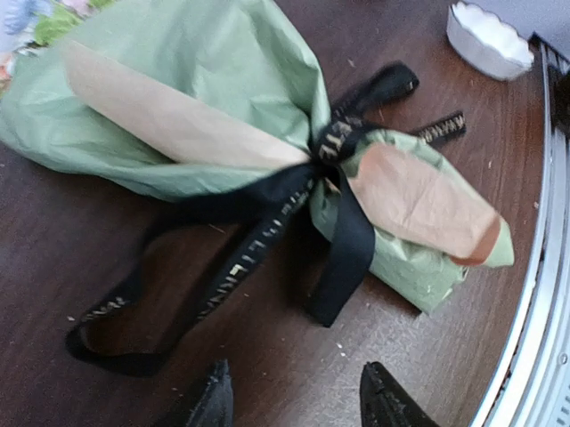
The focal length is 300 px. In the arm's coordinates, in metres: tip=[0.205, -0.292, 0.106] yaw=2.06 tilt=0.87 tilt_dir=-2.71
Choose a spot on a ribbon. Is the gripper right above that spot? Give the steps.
Ribbon: at (267, 218)
Where the gripper would land: (286, 367)
Error right in the picture ~ -0.014 m
Error up in the picture ~ 0.083 m
Picture right, in the arm's axes = (cos(yaw), sin(yaw)) = (cos(2.06), sin(2.06)) = (-0.470, 0.883)
Picture up, in the arm's axes = (-sin(yaw), cos(yaw)) = (-0.883, -0.470)
Move = error right * picture right + error up * picture up = -0.014 * (-0.470, 0.883) + 0.083 * (-0.883, -0.470) = (-0.067, -0.051) m
Target = tip + move = (0.205, -0.292) + (-0.067, -0.051) = (0.138, -0.343) m
Distance to move = sqrt((-0.067)**2 + (-0.051)**2) = 0.084 m
Lined up (within 0.02 m)? 0.084 >= 0.02, so no
